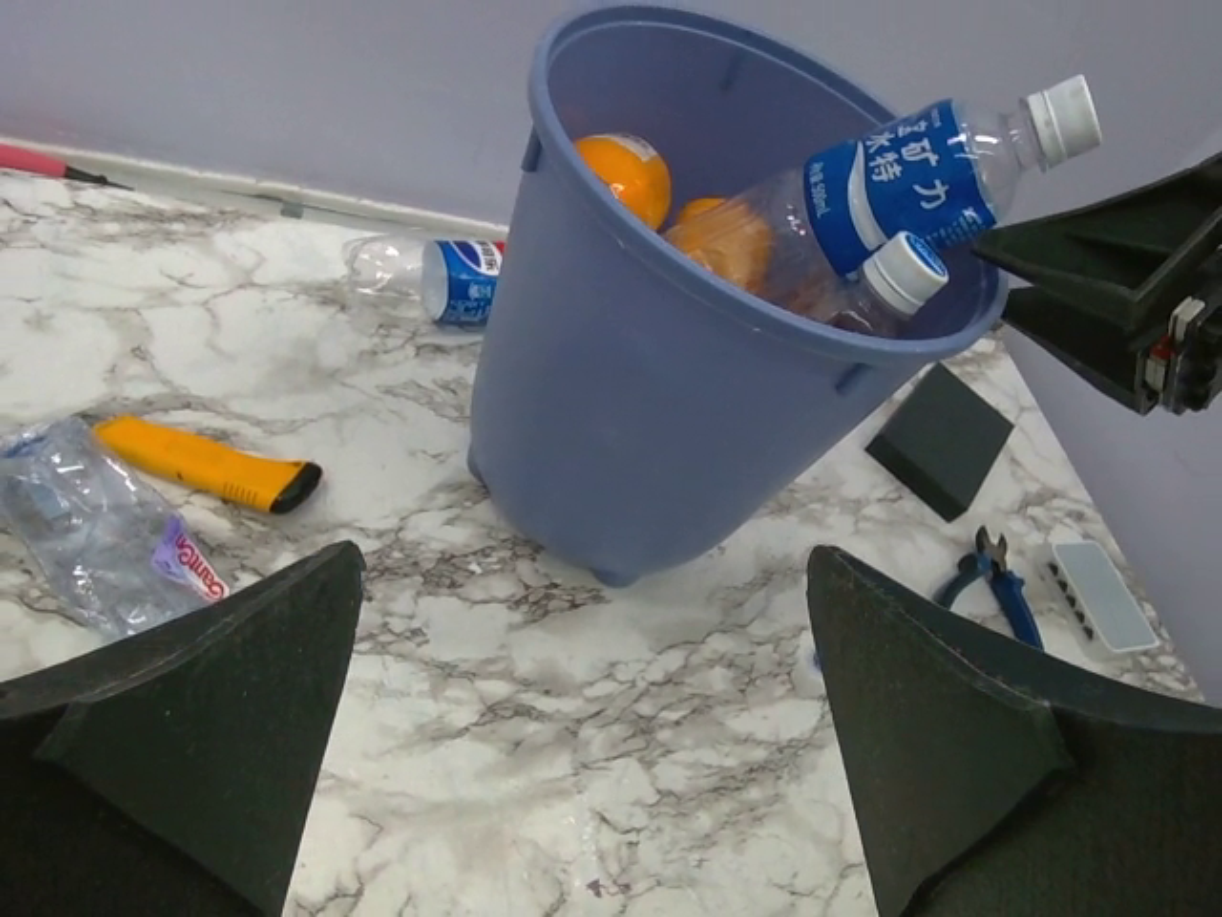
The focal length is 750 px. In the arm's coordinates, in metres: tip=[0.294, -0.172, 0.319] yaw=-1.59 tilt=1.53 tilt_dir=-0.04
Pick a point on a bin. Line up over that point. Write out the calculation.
Bin: at (652, 400)
Where the gripper would land: (385, 848)
Offset right in the picture ≈ 0.062 m
Offset up in the picture ≈ 0.149 m
Picture right, in the arm's axes = (cos(yaw), sin(yaw)) = (cos(-1.59), sin(-1.59)) = (-0.019, -1.000)
Picture up, in the arm's axes = (-sin(yaw), cos(yaw)) = (1.000, -0.019)
Move = offset right × picture right + offset up × picture up = 0.062 × (-0.019, -1.000) + 0.149 × (1.000, -0.019) = (0.148, -0.065) m
Target = tip + move = (0.294, -0.172) + (0.148, -0.065) = (0.442, -0.237) m
Length of the move = √(0.148² + (-0.065)²) = 0.162 m
Lined up to begin with (within 0.02 m)? 0.162 ≥ 0.02, so no
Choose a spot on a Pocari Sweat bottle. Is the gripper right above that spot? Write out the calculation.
Pocari Sweat bottle: at (940, 172)
Where the gripper would land: (385, 848)
Offset right in the picture ≈ 0.149 m
Offset up in the picture ≈ 0.211 m
Picture right, in the arm's axes = (cos(yaw), sin(yaw)) = (cos(-1.59), sin(-1.59)) = (-0.019, -1.000)
Picture up, in the arm's axes = (-sin(yaw), cos(yaw)) = (1.000, -0.019)
Move = offset right × picture right + offset up × picture up = 0.149 × (-0.019, -1.000) + 0.211 × (1.000, -0.019) = (0.208, -0.153) m
Target = tip + move = (0.294, -0.172) + (0.208, -0.153) = (0.502, -0.325) m
Length of the move = √(0.208² + (-0.153)²) = 0.258 m
Lined up (within 0.02 m)? 0.258 ≥ 0.02, so no
